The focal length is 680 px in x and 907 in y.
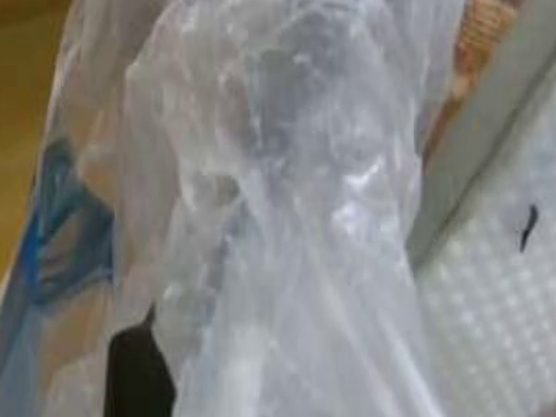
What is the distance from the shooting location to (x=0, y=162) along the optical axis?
0.553m

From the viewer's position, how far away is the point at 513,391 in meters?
0.140

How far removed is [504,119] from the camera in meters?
0.113

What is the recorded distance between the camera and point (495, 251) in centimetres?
12.0

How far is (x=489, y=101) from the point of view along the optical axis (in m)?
0.114

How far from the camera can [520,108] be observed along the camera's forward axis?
0.112 metres
